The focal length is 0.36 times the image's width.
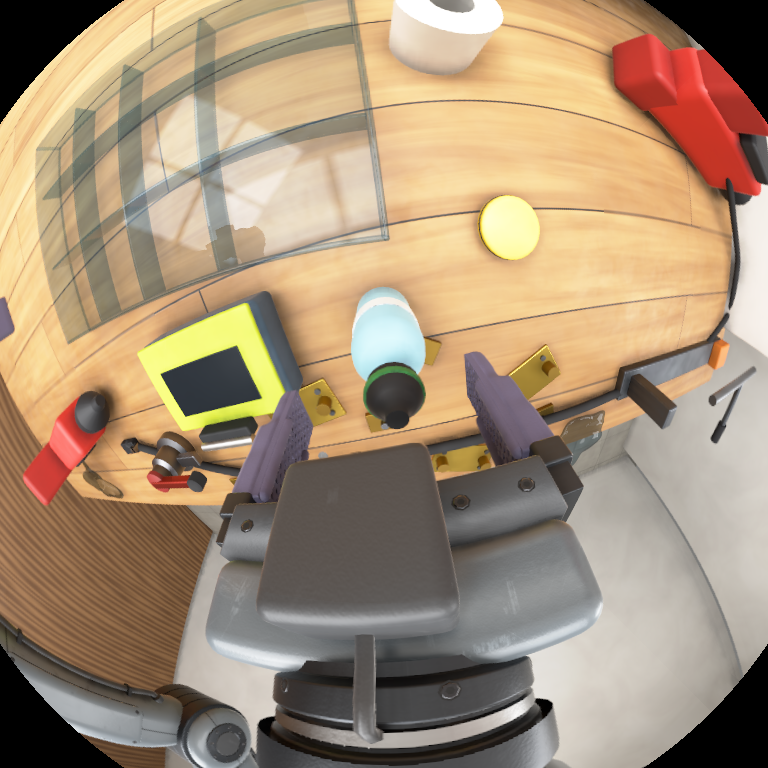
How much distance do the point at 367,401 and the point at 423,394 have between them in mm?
31

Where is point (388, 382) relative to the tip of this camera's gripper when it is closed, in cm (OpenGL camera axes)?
(0.3, 0.5, 1.5)

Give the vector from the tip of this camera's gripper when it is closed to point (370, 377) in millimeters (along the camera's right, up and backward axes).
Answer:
(-7, 8, 8)

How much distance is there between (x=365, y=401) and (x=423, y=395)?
0.032 m

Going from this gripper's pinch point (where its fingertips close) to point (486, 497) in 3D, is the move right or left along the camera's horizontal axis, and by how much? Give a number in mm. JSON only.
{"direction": "right", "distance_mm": 26}

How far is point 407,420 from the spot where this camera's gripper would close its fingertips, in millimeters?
27

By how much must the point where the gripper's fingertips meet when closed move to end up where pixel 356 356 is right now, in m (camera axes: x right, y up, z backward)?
(-0.019, 0.024, -0.032)

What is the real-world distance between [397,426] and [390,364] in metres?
0.035

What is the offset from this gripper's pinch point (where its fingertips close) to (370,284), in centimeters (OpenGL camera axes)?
(-1.4, 10.8, -11.9)

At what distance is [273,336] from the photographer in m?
0.261

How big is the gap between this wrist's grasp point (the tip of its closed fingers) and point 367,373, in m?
0.029

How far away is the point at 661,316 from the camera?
295 mm

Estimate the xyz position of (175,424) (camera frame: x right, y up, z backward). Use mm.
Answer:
(-340, -66, -364)

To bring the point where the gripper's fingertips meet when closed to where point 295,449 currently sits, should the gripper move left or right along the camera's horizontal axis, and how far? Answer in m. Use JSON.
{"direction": "left", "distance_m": 0.045}

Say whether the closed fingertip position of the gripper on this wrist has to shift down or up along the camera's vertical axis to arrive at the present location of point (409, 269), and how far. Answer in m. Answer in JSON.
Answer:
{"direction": "up", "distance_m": 0.123}

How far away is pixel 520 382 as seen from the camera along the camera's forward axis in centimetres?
34.3

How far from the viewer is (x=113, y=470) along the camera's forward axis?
43.9 centimetres

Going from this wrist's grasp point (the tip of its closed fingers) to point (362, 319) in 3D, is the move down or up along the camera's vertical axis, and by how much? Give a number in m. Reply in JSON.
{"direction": "up", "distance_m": 0.054}

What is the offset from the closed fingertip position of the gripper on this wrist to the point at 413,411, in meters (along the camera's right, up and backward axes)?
(0.016, -0.010, 0.009)

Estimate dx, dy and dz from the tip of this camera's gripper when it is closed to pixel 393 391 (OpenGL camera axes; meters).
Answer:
(0.005, 0.001, 0.017)
